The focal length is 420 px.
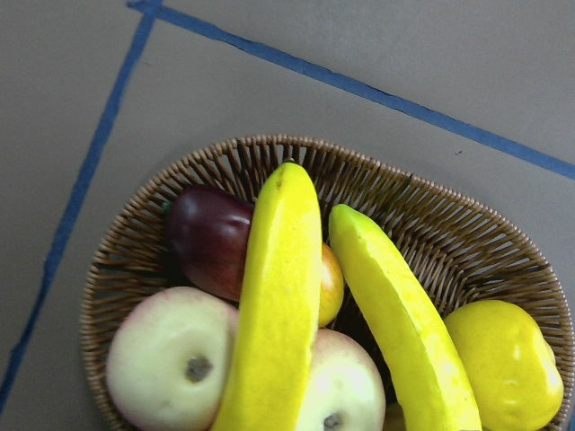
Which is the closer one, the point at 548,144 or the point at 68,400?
the point at 68,400

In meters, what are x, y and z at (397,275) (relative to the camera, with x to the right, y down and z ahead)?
(0.062, 0.035, 0.235)

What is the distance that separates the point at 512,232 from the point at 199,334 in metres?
0.200

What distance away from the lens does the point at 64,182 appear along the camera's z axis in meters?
0.287

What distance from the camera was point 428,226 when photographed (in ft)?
0.937

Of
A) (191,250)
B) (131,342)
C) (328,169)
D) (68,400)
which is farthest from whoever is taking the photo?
(68,400)

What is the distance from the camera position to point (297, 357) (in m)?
0.194

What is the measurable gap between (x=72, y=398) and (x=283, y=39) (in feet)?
0.959

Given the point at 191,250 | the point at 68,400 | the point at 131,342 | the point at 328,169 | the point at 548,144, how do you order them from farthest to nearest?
the point at 548,144, the point at 68,400, the point at 328,169, the point at 191,250, the point at 131,342

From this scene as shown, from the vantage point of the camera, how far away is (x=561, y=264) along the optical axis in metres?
0.312

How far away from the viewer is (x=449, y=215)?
0.886 feet

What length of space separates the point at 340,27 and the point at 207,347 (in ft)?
0.764

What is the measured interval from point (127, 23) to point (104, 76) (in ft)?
0.131

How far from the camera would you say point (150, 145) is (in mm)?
290

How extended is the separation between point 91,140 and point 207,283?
0.137m

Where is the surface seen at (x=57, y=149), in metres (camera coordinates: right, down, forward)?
(-0.159, -0.045, 0.287)

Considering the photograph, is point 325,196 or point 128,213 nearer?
point 128,213

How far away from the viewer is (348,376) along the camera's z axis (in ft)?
0.744

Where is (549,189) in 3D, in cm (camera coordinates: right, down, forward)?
(19.5, -1.8, 31.0)

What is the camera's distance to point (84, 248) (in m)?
0.289

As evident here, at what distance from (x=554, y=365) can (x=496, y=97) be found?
18.6cm

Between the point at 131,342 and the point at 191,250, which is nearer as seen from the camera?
the point at 131,342

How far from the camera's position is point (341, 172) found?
0.266m
